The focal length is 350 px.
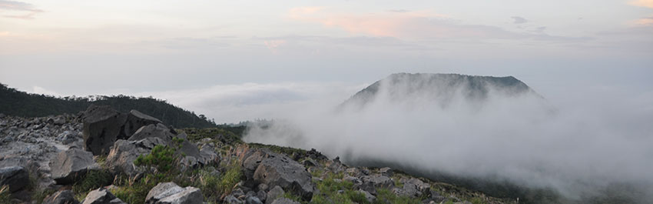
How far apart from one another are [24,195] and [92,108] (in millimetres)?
13517

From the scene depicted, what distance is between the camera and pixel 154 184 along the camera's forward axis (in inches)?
331

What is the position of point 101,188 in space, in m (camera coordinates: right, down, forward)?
(-4.83, 1.86, 7.44)

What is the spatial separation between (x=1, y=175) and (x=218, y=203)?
4.68 metres

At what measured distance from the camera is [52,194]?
805cm

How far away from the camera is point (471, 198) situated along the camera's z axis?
75.2 ft

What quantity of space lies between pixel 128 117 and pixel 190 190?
572 inches

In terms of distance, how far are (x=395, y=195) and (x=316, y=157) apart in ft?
97.9

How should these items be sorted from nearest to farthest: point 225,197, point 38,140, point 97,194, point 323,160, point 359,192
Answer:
point 97,194 → point 225,197 → point 359,192 → point 38,140 → point 323,160

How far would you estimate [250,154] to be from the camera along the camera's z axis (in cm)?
1459

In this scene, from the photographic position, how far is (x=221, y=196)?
898 centimetres

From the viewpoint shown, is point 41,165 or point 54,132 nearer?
point 41,165

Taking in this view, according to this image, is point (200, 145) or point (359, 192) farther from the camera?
point (200, 145)

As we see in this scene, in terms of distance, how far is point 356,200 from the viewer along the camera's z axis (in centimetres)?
1323

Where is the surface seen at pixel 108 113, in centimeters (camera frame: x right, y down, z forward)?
(-1179, 62, 1881)

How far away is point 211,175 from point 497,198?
135ft

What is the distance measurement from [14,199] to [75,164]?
159 cm

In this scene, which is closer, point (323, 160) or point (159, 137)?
point (159, 137)

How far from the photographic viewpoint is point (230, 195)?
9133 mm

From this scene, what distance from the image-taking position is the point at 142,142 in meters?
12.7

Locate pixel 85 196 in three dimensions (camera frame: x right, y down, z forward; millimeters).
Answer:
(-5512, 2163, 7953)

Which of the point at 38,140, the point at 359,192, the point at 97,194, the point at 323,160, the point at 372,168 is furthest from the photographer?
the point at 372,168

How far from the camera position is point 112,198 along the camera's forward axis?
701 centimetres
